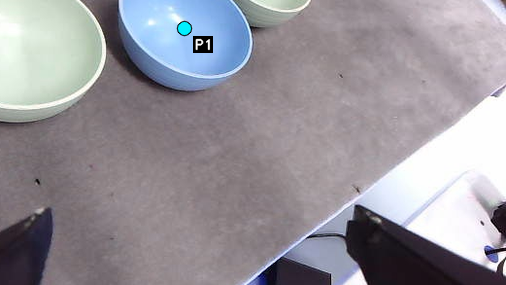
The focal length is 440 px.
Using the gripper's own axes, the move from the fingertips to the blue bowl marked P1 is two centimetres left, one centimetre up and thirty-seven centimetres forward.
